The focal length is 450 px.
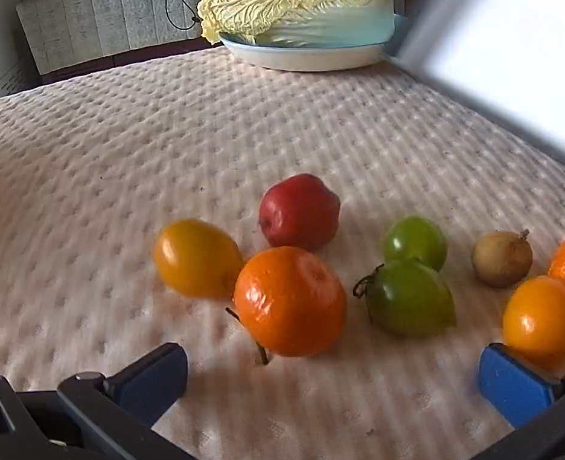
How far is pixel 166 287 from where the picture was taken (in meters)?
0.19

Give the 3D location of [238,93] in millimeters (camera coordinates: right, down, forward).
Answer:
(-38, -113, 364)

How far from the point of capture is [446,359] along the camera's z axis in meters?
0.15

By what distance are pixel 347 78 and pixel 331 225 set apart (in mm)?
228

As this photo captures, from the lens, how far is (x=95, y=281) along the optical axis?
0.648 ft

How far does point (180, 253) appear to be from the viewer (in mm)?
166

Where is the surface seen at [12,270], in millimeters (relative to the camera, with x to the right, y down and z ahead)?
(-145, 20, 209)

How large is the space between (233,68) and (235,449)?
371 millimetres

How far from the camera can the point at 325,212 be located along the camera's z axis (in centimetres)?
19.1

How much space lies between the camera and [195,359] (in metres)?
0.16

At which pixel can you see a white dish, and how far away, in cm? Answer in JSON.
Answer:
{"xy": [306, 56], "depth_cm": 36.7}

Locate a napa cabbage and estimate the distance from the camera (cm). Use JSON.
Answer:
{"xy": [299, 8], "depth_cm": 38.9}

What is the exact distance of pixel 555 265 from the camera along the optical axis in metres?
0.16

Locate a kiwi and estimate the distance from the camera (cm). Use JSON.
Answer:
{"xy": [502, 257], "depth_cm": 16.5}

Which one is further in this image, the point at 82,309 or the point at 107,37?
the point at 107,37

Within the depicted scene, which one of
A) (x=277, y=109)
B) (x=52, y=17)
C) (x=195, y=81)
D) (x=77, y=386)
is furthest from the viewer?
(x=52, y=17)

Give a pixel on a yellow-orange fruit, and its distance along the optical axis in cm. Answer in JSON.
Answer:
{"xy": [195, 257], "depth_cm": 16.6}

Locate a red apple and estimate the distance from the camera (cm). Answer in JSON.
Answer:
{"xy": [299, 210], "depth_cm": 18.7}

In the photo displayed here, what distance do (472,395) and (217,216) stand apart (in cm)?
14.9

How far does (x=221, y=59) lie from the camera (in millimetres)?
444

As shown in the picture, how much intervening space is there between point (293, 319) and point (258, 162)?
0.14m

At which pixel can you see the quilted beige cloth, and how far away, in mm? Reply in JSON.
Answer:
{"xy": [52, 202], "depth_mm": 258}

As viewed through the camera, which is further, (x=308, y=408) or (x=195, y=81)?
(x=195, y=81)
